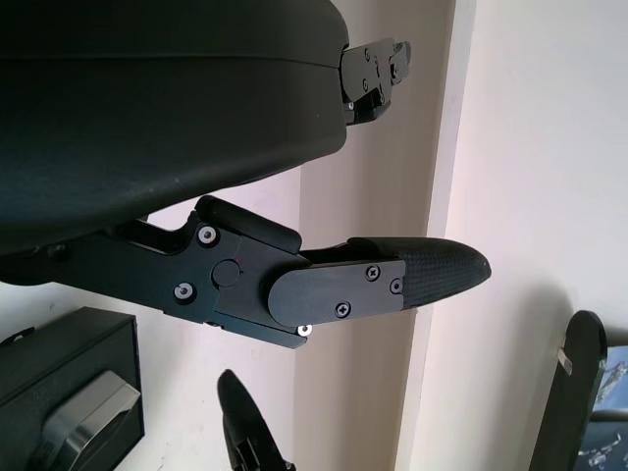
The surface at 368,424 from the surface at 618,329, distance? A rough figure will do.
About 18in.
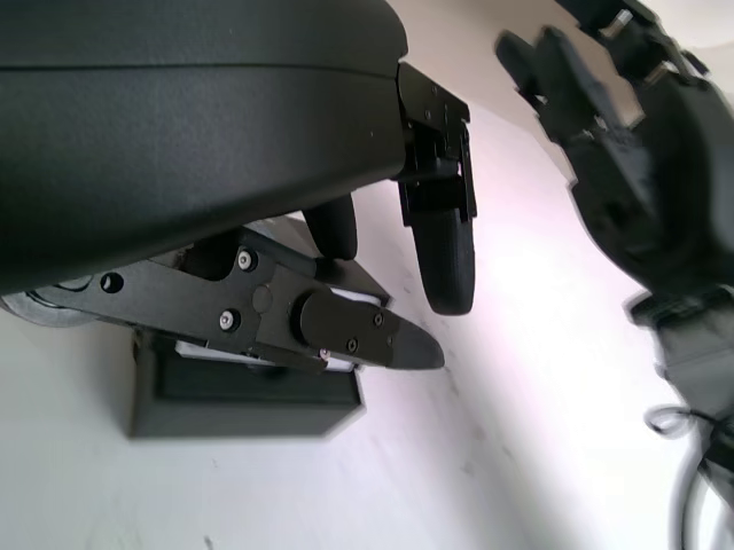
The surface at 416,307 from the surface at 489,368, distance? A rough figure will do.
About 3in.
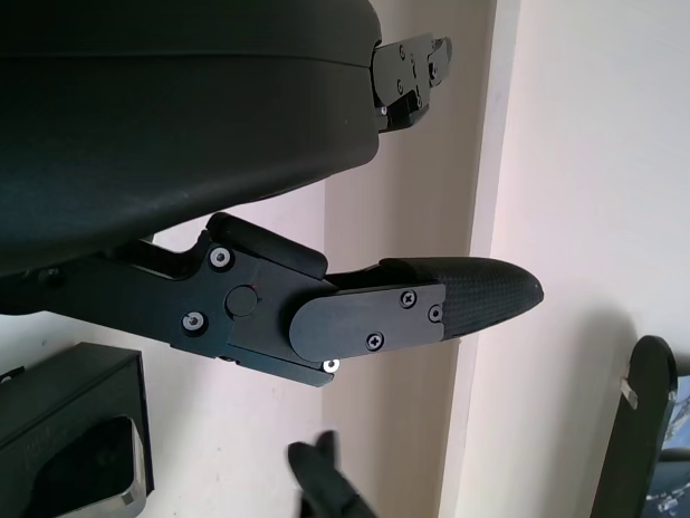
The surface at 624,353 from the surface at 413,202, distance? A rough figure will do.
About 15in.
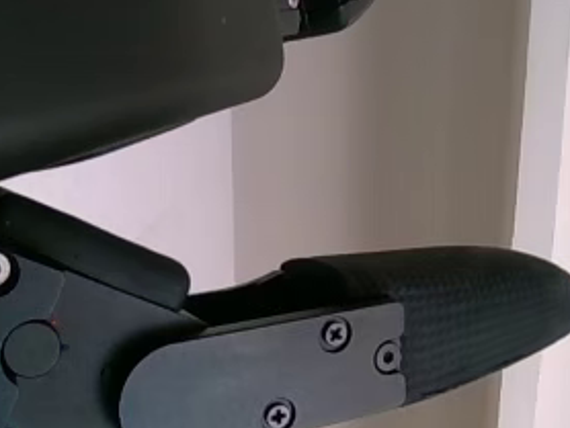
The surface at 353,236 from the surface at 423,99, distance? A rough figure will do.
About 4in.
